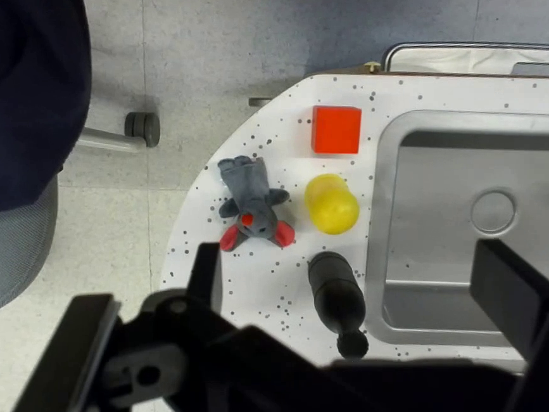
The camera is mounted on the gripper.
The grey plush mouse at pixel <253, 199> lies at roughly 315 mm from the camera.
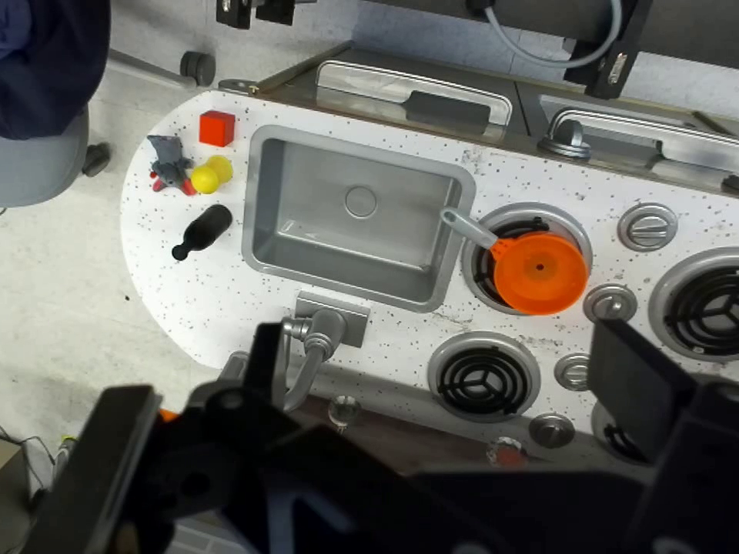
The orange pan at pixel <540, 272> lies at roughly 602 mm from the camera.
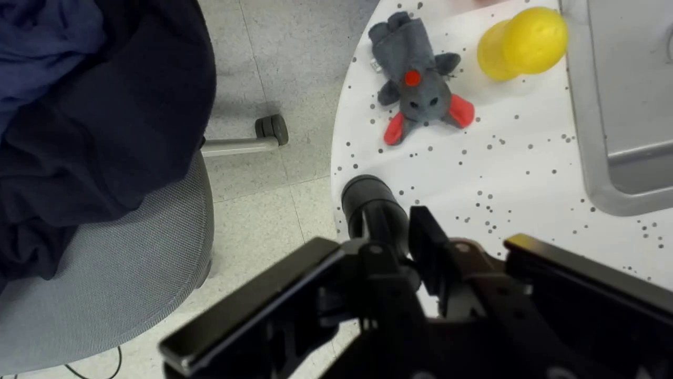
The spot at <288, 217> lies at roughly 826 mm from the camera.
